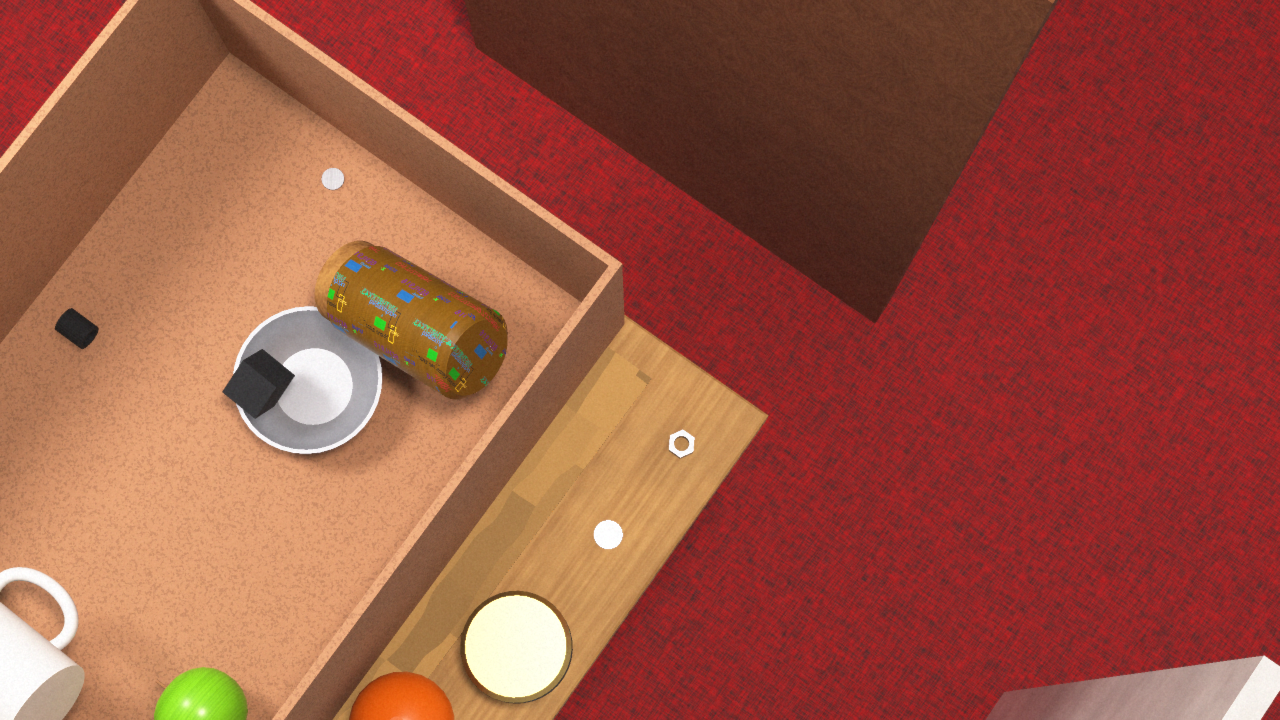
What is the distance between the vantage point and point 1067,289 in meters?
2.454

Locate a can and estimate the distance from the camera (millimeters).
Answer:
(516,647), 1642 millimeters

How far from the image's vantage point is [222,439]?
170.4cm

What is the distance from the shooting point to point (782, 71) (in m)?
1.861

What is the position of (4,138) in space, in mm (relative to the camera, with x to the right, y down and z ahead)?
(-733, -255, 2486)

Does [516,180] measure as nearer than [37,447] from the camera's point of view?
No

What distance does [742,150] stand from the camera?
2.163 metres

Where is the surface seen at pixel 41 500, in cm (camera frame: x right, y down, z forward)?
(-47.1, 11.1, 169.6)

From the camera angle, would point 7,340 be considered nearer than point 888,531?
Yes

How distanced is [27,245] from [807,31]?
63.3 cm

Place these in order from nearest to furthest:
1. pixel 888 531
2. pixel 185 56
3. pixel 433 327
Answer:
1. pixel 433 327
2. pixel 185 56
3. pixel 888 531

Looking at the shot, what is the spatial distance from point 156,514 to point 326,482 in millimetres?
135

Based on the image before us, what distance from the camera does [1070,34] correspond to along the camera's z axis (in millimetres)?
2507

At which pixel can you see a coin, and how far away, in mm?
(332,179), 1739 mm

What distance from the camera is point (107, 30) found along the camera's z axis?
5.042 ft

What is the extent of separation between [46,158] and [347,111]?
0.740ft

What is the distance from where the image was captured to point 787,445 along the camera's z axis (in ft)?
7.950

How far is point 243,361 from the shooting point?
164.0cm

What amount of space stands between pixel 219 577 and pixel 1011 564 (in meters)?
1.032
